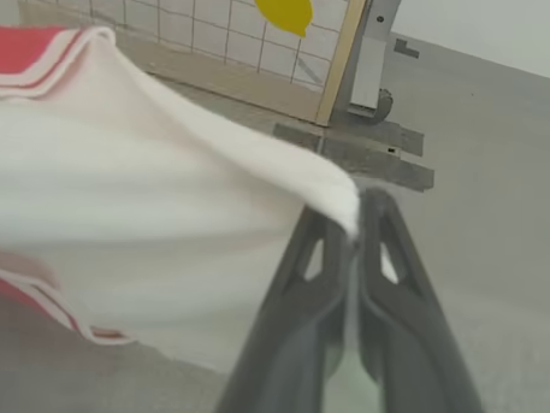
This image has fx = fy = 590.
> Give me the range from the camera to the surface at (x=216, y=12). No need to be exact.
Roughly 79 centimetres.
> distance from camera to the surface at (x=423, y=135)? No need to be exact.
Roughly 94 centimetres.
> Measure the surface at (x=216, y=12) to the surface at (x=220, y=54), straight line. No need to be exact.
Roughly 7 centimetres.
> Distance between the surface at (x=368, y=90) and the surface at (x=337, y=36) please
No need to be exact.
Roughly 13 centimetres.
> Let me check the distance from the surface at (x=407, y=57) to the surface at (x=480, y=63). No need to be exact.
Roughly 14 centimetres.
